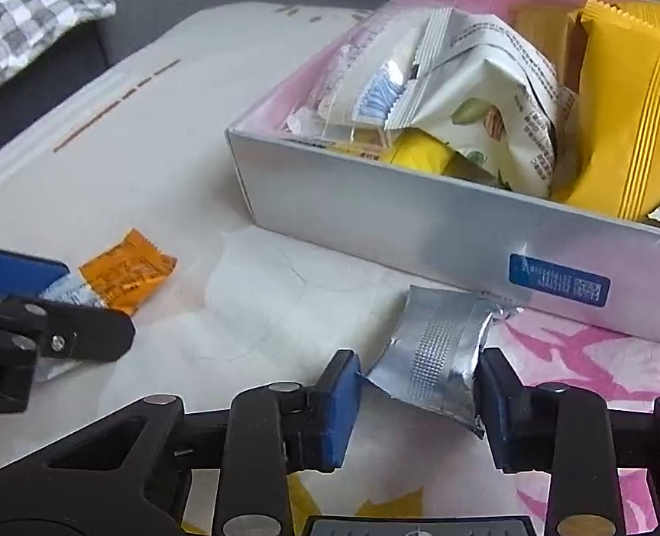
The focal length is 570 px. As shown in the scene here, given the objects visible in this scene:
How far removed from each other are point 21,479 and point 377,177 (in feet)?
0.452

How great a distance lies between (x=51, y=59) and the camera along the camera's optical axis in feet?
1.333

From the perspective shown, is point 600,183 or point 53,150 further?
point 53,150

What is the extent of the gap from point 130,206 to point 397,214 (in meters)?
0.141

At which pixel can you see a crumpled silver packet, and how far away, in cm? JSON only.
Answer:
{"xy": [435, 355], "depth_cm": 14.0}

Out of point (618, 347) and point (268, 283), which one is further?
point (268, 283)

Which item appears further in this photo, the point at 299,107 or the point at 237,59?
the point at 237,59

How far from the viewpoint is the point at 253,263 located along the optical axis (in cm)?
22.2

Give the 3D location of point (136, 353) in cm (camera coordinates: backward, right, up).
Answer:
(-19.9, -7.1, -3.1)

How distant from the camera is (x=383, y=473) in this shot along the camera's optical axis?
154 millimetres

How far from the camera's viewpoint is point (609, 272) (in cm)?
15.2

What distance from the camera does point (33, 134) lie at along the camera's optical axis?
33.7 cm

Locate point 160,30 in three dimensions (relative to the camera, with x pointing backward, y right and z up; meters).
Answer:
(-0.523, -0.179, 0.233)

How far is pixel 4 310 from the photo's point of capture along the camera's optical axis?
14.4cm

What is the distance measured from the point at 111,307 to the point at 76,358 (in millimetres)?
28

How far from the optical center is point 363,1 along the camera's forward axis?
31.88 inches

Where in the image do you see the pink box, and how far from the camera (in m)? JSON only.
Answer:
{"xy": [420, 233], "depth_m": 0.185}

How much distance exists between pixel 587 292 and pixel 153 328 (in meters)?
0.152

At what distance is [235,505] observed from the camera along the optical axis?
0.066m
